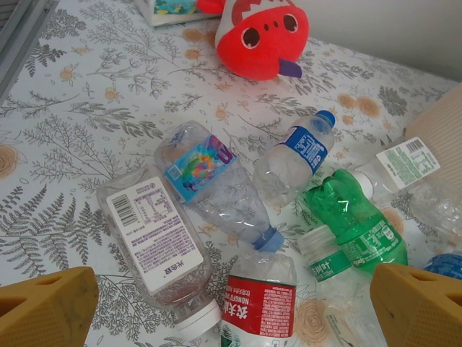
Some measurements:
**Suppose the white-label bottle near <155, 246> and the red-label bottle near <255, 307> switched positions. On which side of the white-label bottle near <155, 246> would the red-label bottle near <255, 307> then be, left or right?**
left

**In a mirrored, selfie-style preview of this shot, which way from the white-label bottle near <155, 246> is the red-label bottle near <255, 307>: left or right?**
left

